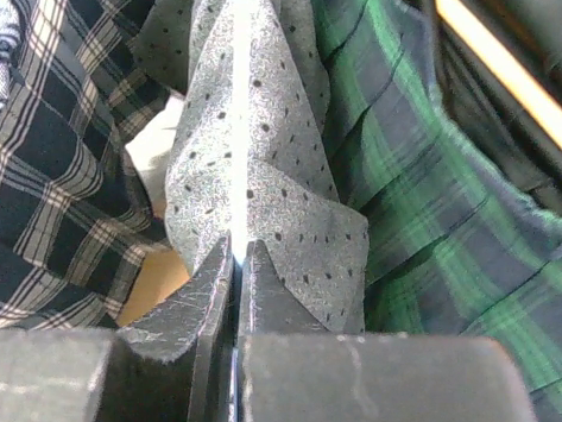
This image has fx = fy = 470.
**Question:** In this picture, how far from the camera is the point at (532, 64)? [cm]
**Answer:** Roughly 23.7 centimetres from the viewpoint.

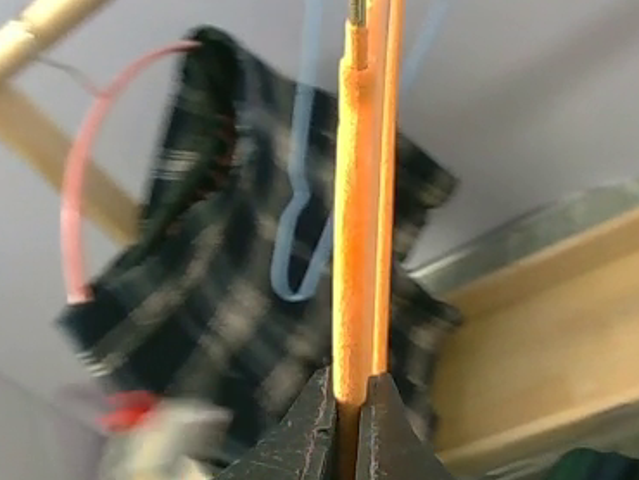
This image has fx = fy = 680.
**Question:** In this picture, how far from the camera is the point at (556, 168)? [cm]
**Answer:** Roughly 87.9 centimetres from the viewpoint.

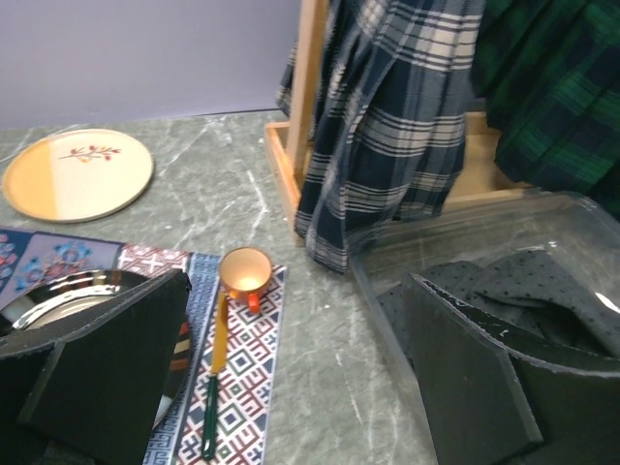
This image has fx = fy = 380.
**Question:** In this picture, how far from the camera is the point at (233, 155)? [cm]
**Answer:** Roughly 67.4 centimetres from the viewpoint.

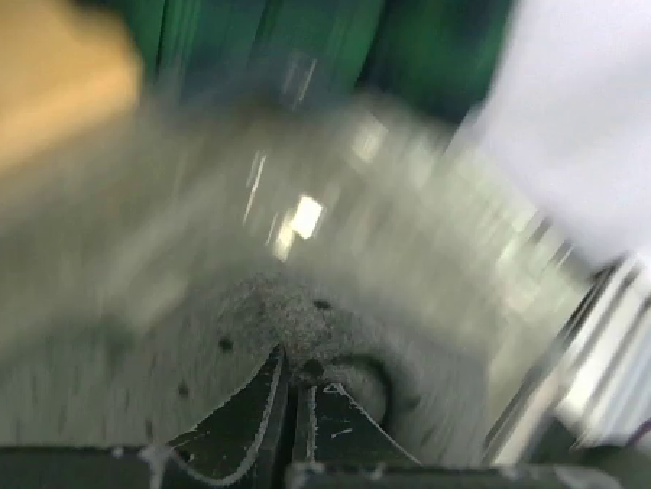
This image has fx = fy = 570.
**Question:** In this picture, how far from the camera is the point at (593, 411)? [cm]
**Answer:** Roughly 47.7 centimetres from the viewpoint.

